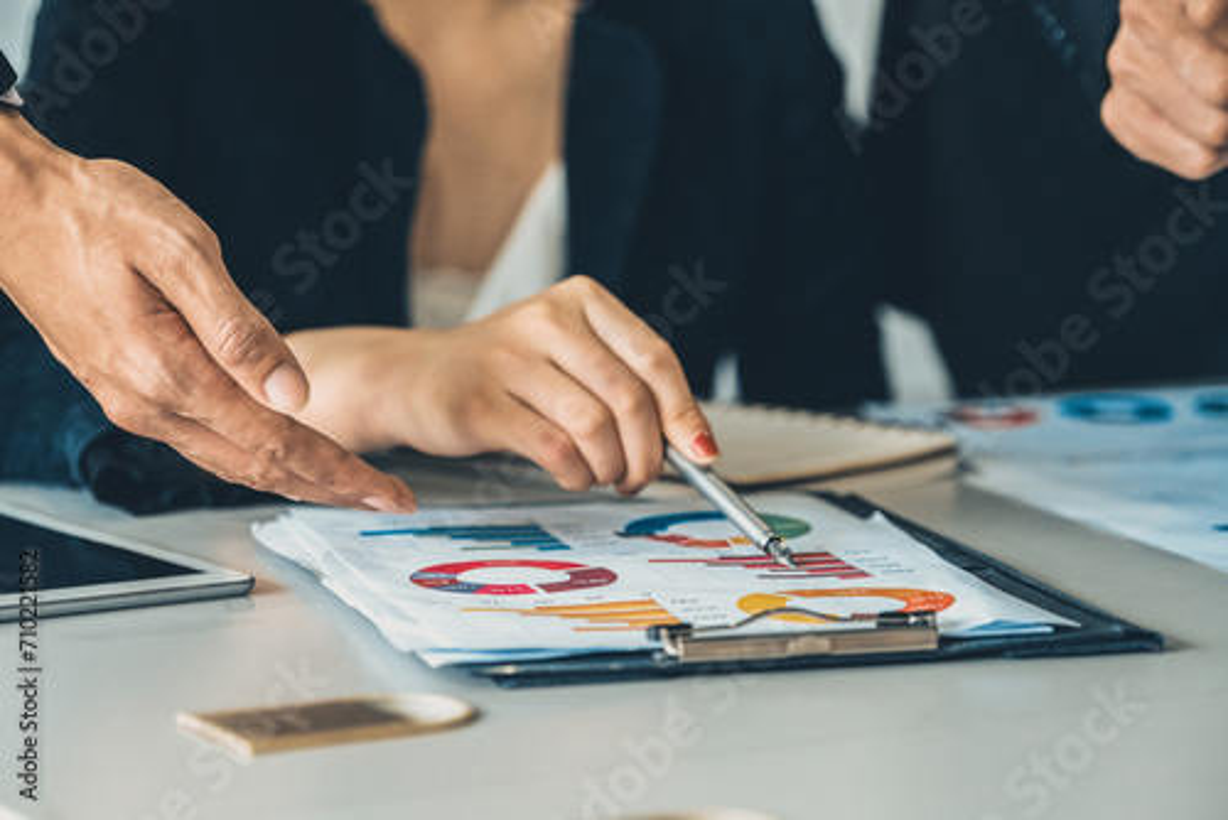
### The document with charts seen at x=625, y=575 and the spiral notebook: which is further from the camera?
the spiral notebook

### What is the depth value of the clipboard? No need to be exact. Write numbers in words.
six hundred ninety-five millimetres

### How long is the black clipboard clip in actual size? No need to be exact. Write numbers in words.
eighty-nine millimetres

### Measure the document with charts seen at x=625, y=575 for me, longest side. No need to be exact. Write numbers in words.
two hundred eighty-three millimetres

